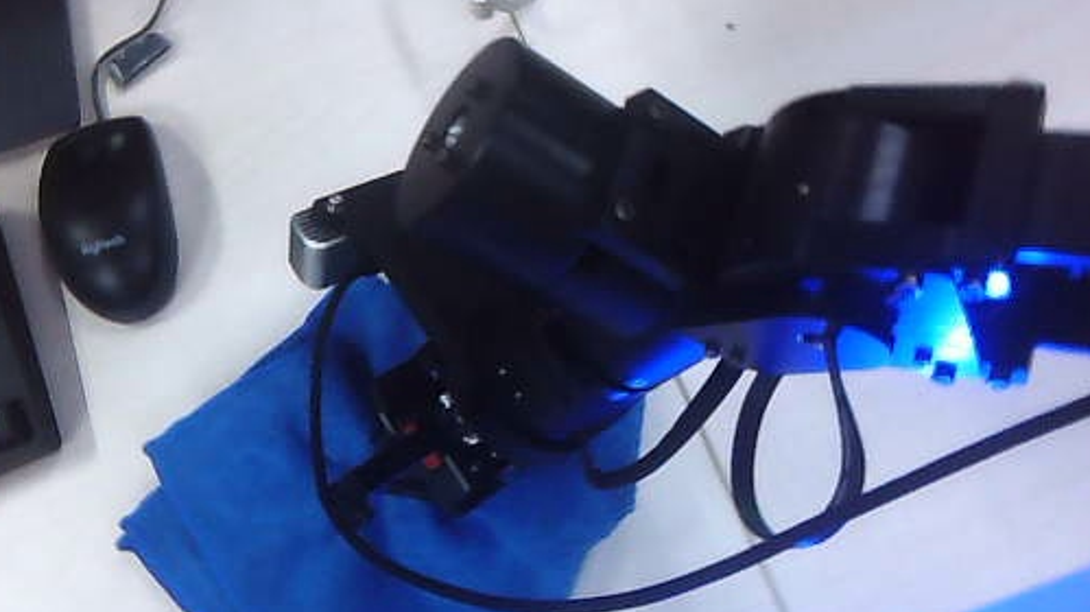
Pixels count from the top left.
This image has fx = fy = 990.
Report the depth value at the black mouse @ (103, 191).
18.8 inches
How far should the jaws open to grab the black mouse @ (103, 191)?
2.4 inches
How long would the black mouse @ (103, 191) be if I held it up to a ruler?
4.1 inches
